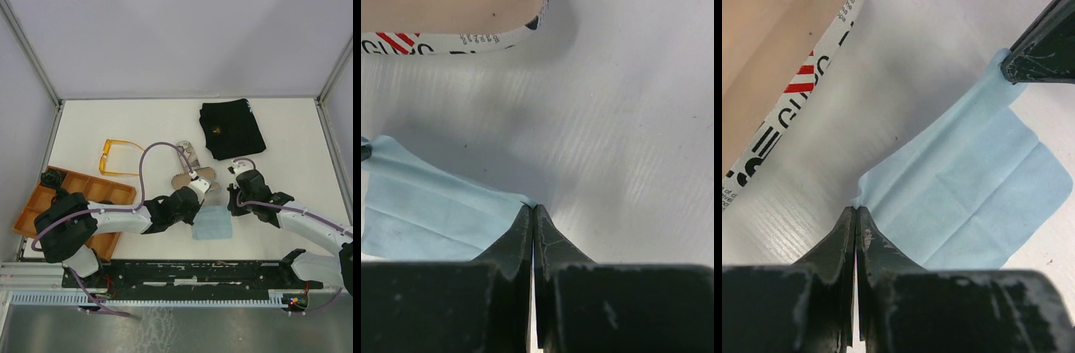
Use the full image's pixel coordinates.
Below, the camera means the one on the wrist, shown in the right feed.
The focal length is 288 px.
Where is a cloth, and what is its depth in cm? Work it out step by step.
Location: (966, 199)
Edge pixels: (928, 126), (1029, 237)
Size in the image = √((1029 − 928)² + (237 − 126)²) = 150 px
Physical size ≈ 9.8 cm
Depth = focal length × physical size ÷ size in the image = 288 × 9.8 ÷ 150 = 18.8 cm
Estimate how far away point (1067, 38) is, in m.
0.11
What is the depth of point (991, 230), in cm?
18.3
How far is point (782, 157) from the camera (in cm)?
17.5
